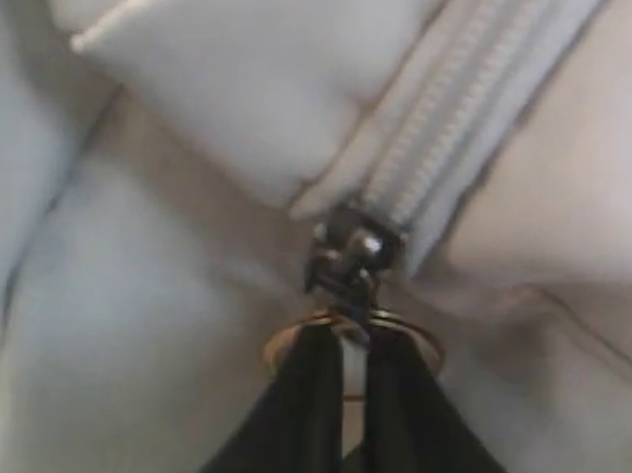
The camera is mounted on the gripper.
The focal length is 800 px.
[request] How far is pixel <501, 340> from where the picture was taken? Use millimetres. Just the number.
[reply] 115
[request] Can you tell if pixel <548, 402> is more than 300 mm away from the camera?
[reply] no
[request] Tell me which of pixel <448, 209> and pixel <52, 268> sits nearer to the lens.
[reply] pixel <448, 209>
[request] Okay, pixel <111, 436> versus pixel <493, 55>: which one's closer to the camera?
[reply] pixel <493, 55>
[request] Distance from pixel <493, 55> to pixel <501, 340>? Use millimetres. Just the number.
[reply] 42
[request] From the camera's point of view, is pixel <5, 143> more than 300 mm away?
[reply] no
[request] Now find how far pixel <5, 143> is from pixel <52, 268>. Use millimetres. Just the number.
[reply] 22
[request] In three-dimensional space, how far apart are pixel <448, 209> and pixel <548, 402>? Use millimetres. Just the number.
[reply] 31
